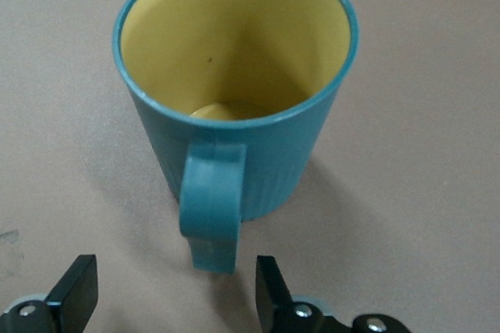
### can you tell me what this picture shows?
a teal mug with a yellow inside sits on a plain greyish surface, with two black gripper fingers at the bottom of the view.

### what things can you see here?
a mug and two gripper fingers

### How far is the cup handle at pixel 213,208 displaced sideways from the gripper fingers?
15 millimetres right

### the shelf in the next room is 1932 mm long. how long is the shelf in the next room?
the shelf in the next room is 1932 mm long.

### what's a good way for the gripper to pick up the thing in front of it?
close the fingers around its handle

